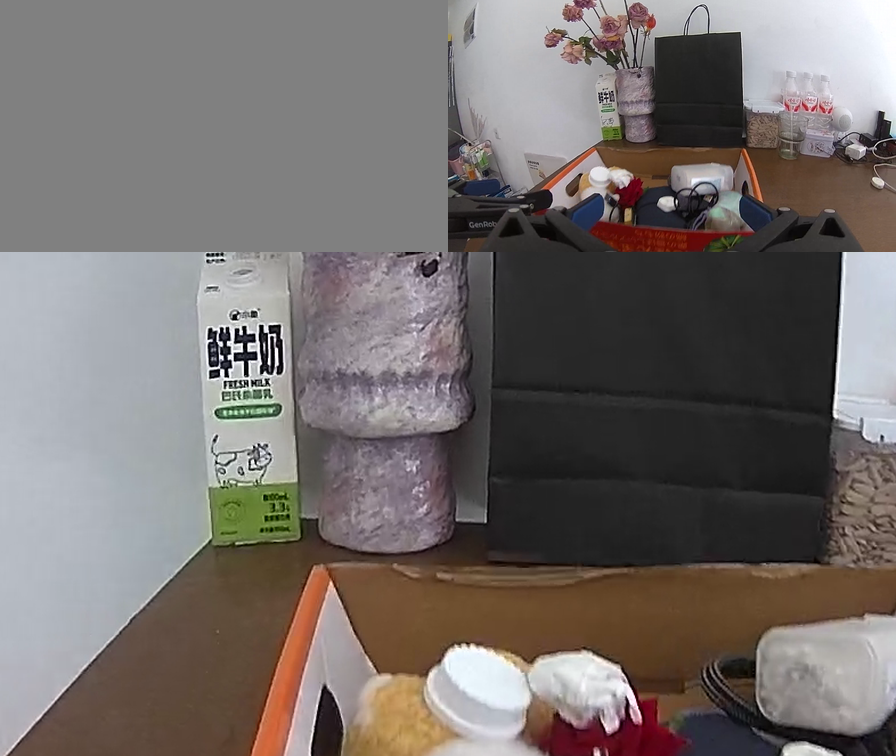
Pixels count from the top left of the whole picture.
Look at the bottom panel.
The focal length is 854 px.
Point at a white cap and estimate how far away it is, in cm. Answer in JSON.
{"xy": [479, 696], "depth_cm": 30.9}
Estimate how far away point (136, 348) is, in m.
0.72
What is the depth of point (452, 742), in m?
0.31
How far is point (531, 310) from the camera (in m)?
0.57
